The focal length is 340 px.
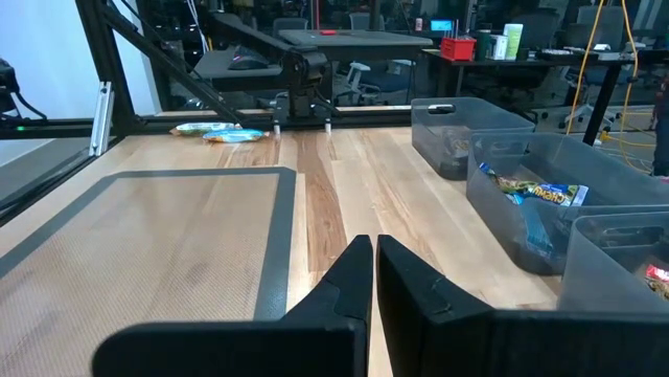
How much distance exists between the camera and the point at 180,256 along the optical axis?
357 millimetres

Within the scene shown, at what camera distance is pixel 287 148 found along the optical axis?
64.3 centimetres

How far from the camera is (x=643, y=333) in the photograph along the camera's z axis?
0.114ft

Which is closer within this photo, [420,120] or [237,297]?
[237,297]

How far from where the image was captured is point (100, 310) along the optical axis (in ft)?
0.952

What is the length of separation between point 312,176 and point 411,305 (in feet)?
1.551

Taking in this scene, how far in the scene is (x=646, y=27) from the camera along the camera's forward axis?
124.29 inches

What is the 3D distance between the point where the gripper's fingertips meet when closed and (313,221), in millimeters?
312

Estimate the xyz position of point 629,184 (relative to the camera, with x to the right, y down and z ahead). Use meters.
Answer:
(0.307, -0.005, 0.356)

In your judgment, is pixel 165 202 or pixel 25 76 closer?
pixel 165 202

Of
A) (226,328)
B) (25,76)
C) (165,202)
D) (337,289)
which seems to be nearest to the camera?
(226,328)

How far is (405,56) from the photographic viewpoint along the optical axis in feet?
3.677

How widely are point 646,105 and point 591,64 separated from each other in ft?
6.201

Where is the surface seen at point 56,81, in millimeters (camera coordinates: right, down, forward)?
(-1775, -683, 2116)

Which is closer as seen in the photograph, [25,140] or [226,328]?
[226,328]

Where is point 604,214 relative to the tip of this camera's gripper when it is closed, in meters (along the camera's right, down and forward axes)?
(0.217, 0.002, 0.179)

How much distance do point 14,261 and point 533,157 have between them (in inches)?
25.91

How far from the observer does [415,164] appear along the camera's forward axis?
0.571m

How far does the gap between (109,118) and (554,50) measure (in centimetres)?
276.1

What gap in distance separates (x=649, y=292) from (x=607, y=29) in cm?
313.6

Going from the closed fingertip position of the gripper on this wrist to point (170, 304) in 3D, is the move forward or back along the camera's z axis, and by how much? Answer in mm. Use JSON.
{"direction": "forward", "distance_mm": 188}

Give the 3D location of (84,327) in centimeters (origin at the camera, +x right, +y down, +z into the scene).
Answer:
(-20.8, 11.2, 27.5)

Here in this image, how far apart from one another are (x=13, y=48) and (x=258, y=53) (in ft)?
6.550

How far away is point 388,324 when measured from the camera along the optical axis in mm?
85

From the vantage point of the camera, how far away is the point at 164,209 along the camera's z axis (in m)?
0.442

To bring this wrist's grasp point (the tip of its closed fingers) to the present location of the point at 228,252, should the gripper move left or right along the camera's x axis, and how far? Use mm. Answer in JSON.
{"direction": "left", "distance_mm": 128}

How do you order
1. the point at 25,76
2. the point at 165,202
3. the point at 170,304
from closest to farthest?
the point at 170,304 → the point at 165,202 → the point at 25,76
